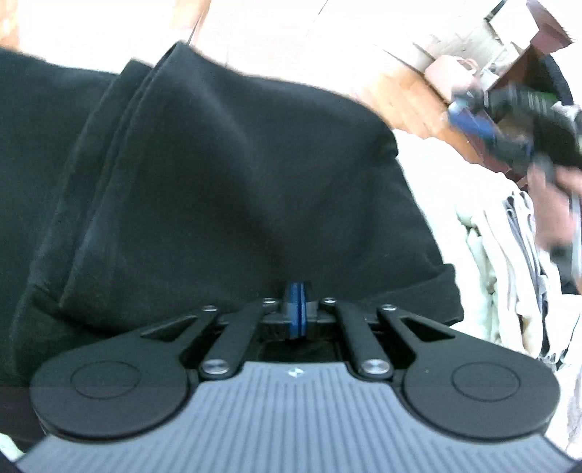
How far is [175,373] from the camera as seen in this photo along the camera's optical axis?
0.204 feet

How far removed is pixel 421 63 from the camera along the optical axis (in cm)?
112.0

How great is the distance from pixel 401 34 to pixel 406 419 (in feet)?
4.849

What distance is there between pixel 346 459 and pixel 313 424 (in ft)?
0.038

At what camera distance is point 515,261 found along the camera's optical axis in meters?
0.328

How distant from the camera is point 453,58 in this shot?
103.8cm

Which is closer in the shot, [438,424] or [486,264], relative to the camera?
[438,424]

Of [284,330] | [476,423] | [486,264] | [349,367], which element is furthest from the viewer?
[486,264]

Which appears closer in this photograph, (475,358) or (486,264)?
(475,358)

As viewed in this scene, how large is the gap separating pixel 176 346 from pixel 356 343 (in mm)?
56

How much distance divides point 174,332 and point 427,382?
0.086 metres

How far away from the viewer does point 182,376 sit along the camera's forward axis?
61 mm

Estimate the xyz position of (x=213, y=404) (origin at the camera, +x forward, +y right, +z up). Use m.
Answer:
(0.055, -0.020, -0.039)

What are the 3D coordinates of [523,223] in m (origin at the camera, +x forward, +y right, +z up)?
(0.358, 0.407, 0.033)

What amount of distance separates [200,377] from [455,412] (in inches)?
2.66

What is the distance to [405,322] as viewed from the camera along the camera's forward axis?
0.307 feet

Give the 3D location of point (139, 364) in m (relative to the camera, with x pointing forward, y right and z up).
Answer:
(0.063, -0.045, -0.035)

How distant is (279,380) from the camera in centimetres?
6.4

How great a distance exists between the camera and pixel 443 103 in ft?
3.435

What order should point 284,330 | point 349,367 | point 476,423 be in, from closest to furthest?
1. point 476,423
2. point 349,367
3. point 284,330

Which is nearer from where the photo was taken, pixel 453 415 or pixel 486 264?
pixel 453 415

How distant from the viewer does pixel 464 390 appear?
52mm
